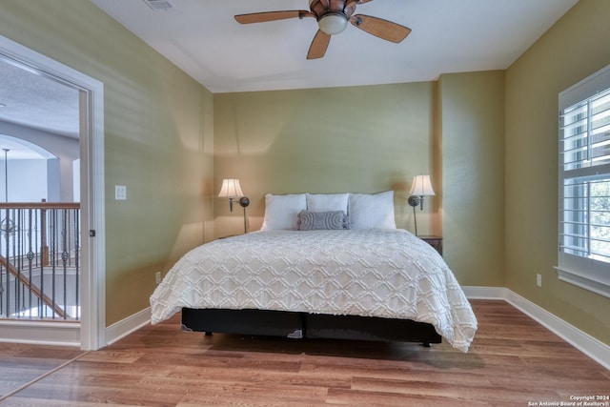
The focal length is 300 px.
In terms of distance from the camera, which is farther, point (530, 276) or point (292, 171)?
point (292, 171)

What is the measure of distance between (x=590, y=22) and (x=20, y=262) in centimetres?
540

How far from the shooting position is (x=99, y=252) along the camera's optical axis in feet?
7.39

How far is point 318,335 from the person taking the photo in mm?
2025

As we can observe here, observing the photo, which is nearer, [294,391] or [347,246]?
[294,391]

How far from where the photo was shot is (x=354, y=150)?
3.83 m

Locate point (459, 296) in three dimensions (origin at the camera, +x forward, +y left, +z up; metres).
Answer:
(1.84, -0.97, -0.58)

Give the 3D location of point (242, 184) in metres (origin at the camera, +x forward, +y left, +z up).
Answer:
(4.07, 0.86, 0.26)

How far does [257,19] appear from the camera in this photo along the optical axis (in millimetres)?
2004

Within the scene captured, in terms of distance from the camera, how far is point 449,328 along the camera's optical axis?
1.79 metres

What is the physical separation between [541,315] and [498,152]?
1.75 metres

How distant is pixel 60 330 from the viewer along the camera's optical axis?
2.32 meters

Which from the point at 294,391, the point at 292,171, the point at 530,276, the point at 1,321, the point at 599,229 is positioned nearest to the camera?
the point at 294,391

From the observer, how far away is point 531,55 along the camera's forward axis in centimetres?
286

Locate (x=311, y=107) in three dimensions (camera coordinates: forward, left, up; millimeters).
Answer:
(3908, -82, 1273)

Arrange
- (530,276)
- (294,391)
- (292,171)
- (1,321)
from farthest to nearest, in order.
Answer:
(292,171) → (530,276) → (1,321) → (294,391)

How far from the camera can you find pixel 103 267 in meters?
2.29

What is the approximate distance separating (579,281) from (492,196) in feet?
4.55

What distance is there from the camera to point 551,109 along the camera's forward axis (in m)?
2.54

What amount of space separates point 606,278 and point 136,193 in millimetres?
3602

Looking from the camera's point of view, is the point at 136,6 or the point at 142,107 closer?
the point at 136,6

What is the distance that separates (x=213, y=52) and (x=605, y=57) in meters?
3.14

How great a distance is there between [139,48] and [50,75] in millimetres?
958
